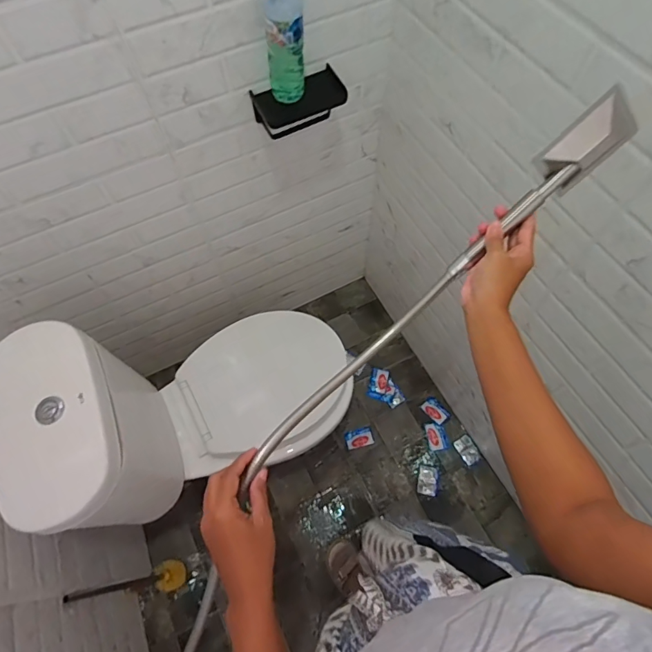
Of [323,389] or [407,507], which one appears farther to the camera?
[407,507]

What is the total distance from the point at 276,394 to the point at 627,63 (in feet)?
3.02

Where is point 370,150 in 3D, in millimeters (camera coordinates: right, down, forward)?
(116, -456, 1135)

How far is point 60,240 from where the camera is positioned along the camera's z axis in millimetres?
933

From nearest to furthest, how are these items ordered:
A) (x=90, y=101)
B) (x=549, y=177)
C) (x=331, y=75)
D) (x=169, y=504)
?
(x=549, y=177), (x=90, y=101), (x=331, y=75), (x=169, y=504)

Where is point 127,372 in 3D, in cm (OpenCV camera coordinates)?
(-45.5, 10.7, 99.8)

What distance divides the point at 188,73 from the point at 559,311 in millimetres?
792

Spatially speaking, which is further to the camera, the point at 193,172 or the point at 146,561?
the point at 146,561

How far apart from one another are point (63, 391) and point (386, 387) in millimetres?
998

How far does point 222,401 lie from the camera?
1088 millimetres

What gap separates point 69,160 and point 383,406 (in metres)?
1.11

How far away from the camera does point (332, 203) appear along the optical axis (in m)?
1.26

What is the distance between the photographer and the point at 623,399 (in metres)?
0.75

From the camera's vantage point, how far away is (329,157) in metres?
1.11

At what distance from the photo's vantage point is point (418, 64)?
0.84m

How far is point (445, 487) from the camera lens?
1.36 metres

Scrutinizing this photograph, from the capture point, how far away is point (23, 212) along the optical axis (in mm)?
834

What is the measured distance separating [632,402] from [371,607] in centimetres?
58.0

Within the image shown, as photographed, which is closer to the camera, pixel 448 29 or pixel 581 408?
pixel 448 29

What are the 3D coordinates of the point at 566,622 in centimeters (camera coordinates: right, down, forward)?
(13.3, 16.4, 24.1)

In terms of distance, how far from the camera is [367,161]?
1.17 meters

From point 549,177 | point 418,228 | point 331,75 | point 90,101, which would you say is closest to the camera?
point 549,177

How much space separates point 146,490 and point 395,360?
36.11 inches
